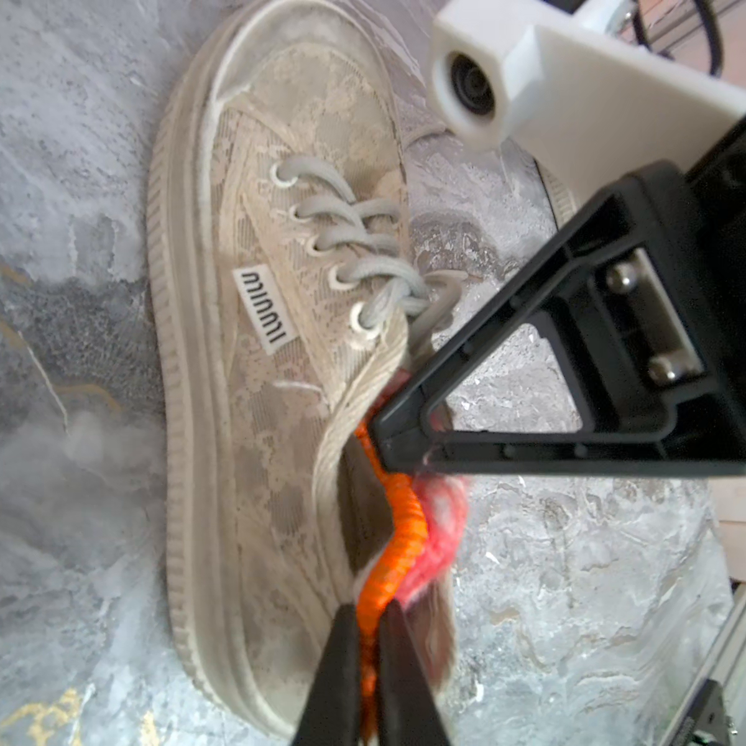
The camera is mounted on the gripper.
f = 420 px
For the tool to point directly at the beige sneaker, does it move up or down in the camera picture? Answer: up
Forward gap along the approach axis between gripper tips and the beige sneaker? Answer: approximately 0.061 metres
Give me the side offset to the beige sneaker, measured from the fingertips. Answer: left 0.024 metres
